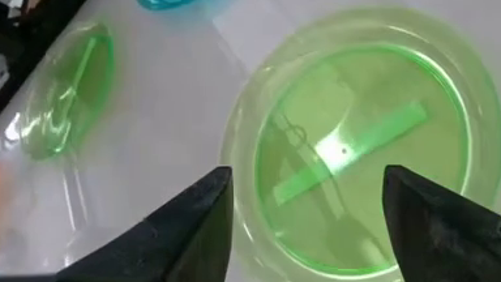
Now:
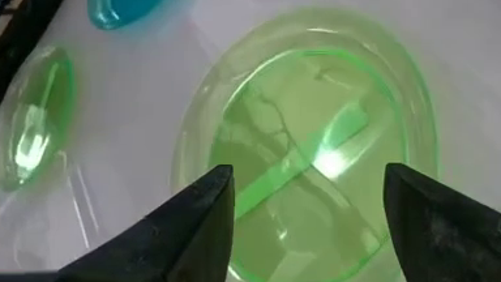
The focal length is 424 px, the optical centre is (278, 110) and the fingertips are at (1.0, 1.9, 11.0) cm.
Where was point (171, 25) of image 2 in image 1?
[221, 12]
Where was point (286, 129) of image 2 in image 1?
[342, 120]
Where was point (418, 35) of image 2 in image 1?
[485, 40]
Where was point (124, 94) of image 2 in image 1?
[168, 75]
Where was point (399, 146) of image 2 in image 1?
[459, 144]
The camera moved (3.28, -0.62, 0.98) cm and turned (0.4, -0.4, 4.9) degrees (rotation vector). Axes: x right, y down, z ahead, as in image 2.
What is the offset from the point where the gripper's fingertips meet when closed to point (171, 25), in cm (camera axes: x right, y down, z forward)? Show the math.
Match in image 1: (221, 12)
Lens distortion: small
Corrected for the turn = (221, 12) rotated by (-0.4, 0.4, -4.9) degrees = (216, 20)
Disparity in x = 216 − 171 = 45 px
Pixels from centre = 216 − 278 = -62 px
Depth = (focal length × move right − pixels from centre × move ahead) / disparity = (424 × 3.28 − (-62) × 0.98) / 45 = (1390.72 − (-60.76)) / 45 = 1451.48 / 45 = 32.3 cm
Right of the camera = (x − centre x) × depth / focal length = (171 − 278) × 32.3 / 424 = -8.2 cm
Down from the camera = (y − centre y) × depth / focal length = (25 − 110) × 32.3 / 424 = -6.5 cm
From the fingertips = (right, down, depth) − fingertips = (-8.2, -6.5, 32.3) − (1.0, 1.9, 11.0) = (-9.2, -8.4, 21.3) cm
Is that point where the fingertips would close? no
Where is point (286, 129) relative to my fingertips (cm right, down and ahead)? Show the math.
Match in image 1: (342, 120)
Lens distortion: small
Corrected for the turn = (342, 120) rotated by (-0.4, 0.4, -4.9) degrees = (346, 117)
Disparity in x = 346 − 286 = 60 px
Pixels from centre = 346 − 278 = 68 px
Depth = (focal length × move right − pixels from centre × move ahead) / disparity = (424 × 3.28 − 68 × 0.98) / 60 = (1390.72 − 66.64) / 60 = 1324.08 / 60 = 22.1 cm
Right of the camera = (x − centre x) × depth / focal length = (286 − 278) × 22.1 / 424 = 0.4 cm
Down from the camera = (y − centre y) × depth / focal length = (129 − 110) × 22.1 / 424 = 1.0 cm
From the fingertips = (right, down, depth) − fingertips = (0.4, 1.0, 22.1) − (1.0, 1.9, 11.0) = (-0.6, -0.9, 11.1) cm
Is that point where the fingertips would close? no
